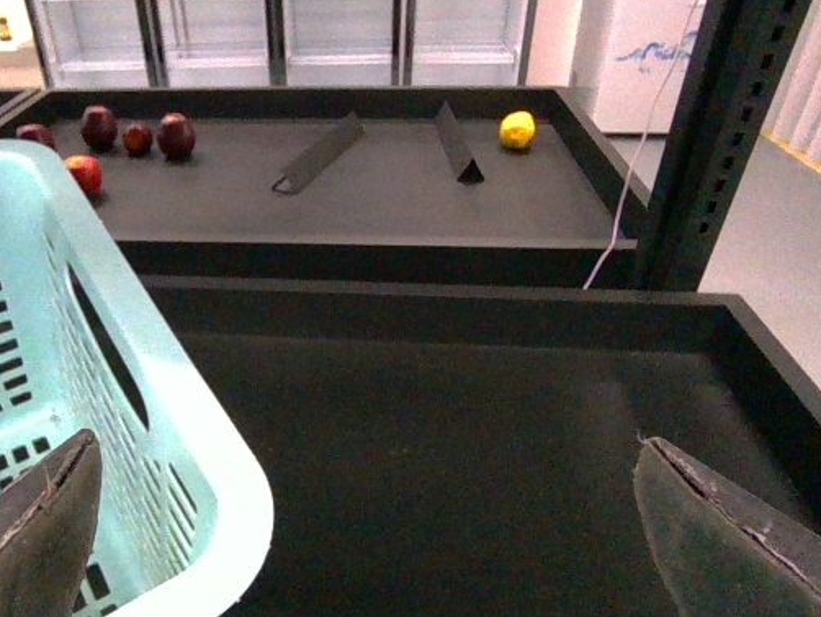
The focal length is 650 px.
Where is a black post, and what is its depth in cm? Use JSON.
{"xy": [715, 94], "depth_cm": 65.6}
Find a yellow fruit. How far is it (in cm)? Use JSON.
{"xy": [514, 130], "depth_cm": 125.1}
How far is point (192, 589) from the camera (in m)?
0.178
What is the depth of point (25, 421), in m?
0.434
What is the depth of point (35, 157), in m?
0.348
